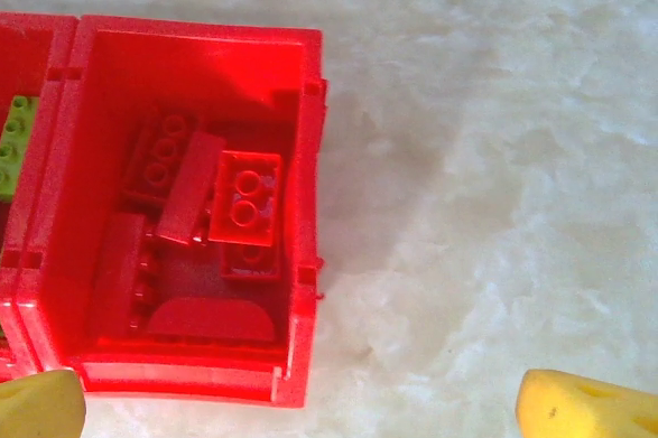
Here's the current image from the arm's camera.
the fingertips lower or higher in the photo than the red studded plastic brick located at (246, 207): lower
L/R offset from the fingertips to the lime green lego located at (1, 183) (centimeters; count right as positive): -17
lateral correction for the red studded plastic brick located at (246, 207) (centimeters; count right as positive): -3
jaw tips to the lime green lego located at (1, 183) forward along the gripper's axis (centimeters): 16
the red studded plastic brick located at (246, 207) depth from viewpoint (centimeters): 22
